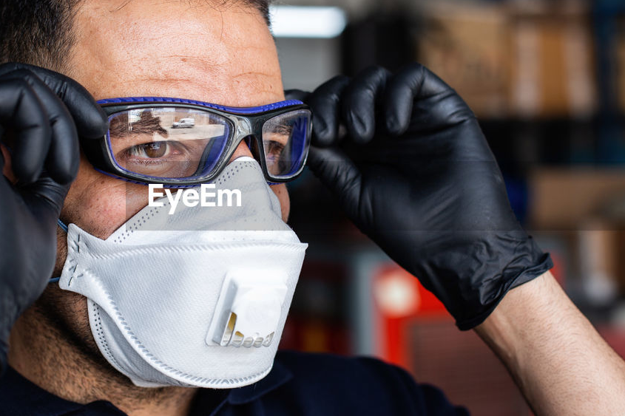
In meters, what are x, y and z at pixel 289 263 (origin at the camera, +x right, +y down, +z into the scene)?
(-0.03, 0.07, 1.00)

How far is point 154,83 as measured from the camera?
1.01m

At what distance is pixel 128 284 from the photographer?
0.98 meters

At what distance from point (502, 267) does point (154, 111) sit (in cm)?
55

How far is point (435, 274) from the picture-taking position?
1224 millimetres

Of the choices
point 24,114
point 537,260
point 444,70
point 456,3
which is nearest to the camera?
point 24,114

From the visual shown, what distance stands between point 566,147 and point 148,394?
3.98 metres

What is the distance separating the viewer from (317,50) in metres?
4.07

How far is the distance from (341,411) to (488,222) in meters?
0.36

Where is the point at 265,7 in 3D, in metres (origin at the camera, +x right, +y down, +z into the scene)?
(-0.07, -0.30, 1.25)

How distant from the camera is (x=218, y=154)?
1008 millimetres

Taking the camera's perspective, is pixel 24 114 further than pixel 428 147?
No

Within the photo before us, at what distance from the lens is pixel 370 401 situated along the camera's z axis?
1.32m

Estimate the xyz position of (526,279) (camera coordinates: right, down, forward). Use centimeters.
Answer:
(30, 10, 122)

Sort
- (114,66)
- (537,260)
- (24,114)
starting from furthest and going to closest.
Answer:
(537,260), (114,66), (24,114)

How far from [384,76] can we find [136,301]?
0.51 meters

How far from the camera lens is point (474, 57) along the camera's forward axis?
4003mm

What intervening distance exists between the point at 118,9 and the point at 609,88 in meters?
3.59

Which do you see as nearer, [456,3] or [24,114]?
[24,114]

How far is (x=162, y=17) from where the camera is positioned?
1.06 meters

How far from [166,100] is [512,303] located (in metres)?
0.58

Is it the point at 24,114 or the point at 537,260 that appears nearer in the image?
the point at 24,114

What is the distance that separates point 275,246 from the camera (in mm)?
974
